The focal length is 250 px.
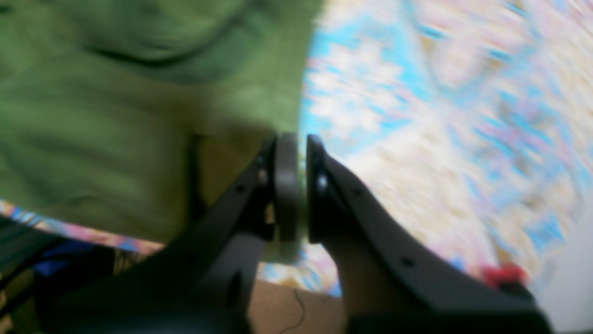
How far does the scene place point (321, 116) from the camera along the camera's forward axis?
0.18 metres

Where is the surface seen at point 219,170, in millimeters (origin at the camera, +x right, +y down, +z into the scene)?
(-48, 2, 160)

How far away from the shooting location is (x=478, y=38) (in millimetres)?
174

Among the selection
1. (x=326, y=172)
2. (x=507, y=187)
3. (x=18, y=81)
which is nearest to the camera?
(x=326, y=172)

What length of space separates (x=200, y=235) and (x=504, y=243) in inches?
9.38

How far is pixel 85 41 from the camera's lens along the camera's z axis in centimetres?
14.1

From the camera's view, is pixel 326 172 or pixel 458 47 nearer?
pixel 326 172

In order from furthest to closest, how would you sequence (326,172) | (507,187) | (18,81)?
(507,187)
(18,81)
(326,172)

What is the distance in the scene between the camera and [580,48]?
0.586 feet

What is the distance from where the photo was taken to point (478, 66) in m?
0.18

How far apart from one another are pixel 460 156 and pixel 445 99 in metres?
0.04

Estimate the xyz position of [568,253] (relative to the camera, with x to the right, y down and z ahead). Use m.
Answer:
(0.225, 0.071, 0.205)

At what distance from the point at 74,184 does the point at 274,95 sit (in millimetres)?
133

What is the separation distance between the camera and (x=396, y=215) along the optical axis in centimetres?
19.2

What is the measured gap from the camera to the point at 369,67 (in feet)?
0.57

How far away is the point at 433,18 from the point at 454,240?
163 millimetres

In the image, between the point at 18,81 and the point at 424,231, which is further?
the point at 424,231

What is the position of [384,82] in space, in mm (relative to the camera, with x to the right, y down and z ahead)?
(62, -59, 176)

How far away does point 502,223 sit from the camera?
19.8 cm

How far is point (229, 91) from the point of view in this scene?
0.502 ft

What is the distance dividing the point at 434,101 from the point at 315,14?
10.2 cm

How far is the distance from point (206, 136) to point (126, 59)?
0.06 metres

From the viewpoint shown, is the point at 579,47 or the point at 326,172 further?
the point at 579,47
